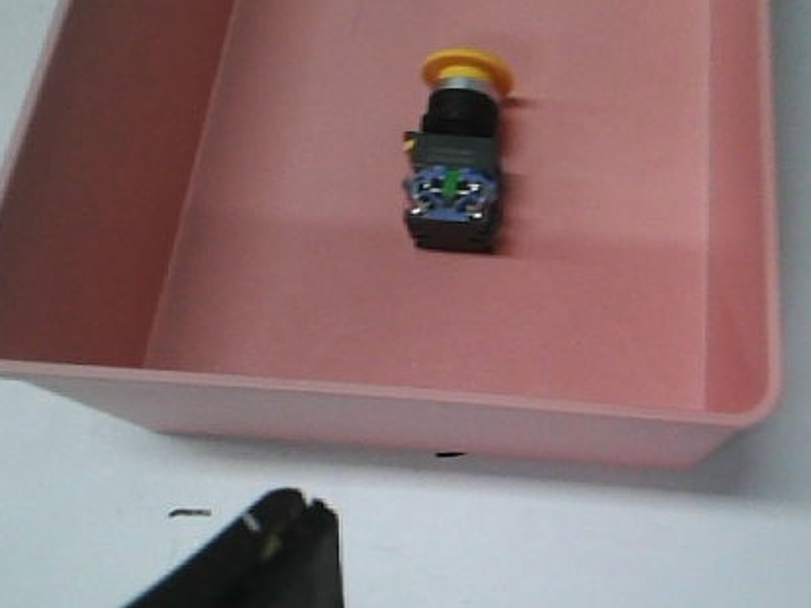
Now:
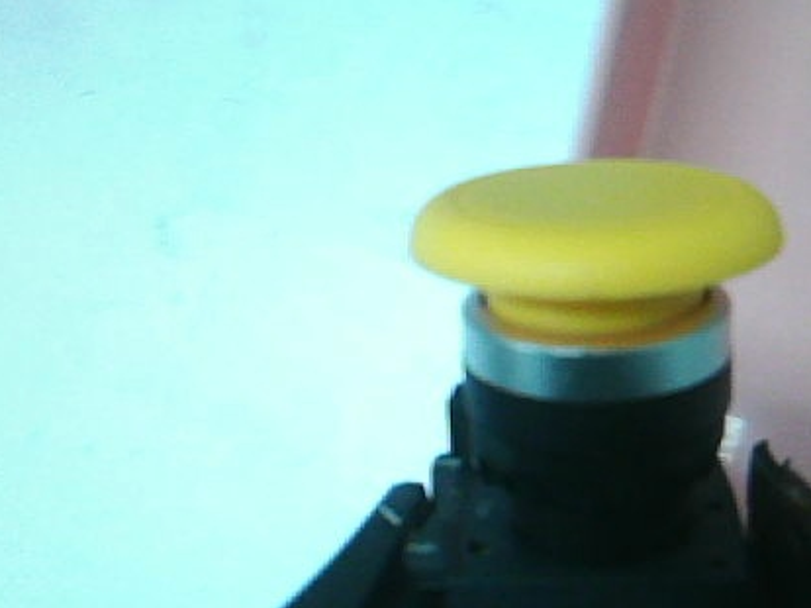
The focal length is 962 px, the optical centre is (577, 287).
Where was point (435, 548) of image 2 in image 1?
on the gripper
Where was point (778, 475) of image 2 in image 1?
on the gripper
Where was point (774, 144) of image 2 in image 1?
[327, 56]
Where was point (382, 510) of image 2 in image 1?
on the gripper
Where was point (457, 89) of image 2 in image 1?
hidden
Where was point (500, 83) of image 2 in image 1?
hidden
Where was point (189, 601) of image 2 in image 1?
out of view
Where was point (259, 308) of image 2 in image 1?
out of view
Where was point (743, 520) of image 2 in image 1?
on the gripper
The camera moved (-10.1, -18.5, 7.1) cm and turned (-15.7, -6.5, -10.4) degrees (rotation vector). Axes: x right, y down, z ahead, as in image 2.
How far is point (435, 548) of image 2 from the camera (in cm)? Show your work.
Same point in image 1: it moves with the camera, so can't triangulate
Estimated depth: about 9.8 cm
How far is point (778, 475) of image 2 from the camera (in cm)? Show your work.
Same point in image 1: it moves with the camera, so can't triangulate
Estimated depth: about 11.1 cm
